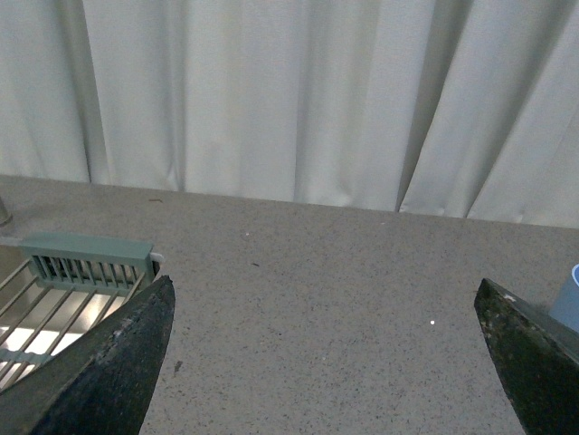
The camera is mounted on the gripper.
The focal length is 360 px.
which one closer to camera, the spot at x=389, y=331 or the spot at x=283, y=33?

Pretty sure it's the spot at x=389, y=331.

which one closer to camera, the spot at x=488, y=289 or the cup @ x=569, y=300?

Pretty sure it's the spot at x=488, y=289.

which one closer to camera, the spot at x=503, y=323 or the spot at x=122, y=190?

Pretty sure it's the spot at x=503, y=323.

How far does the camera sit from the spot at x=486, y=148?

Its depth is about 590 millimeters.

How far away does the spot at x=544, y=125 sit from the point where this was shot?

Estimated at 539 millimeters.

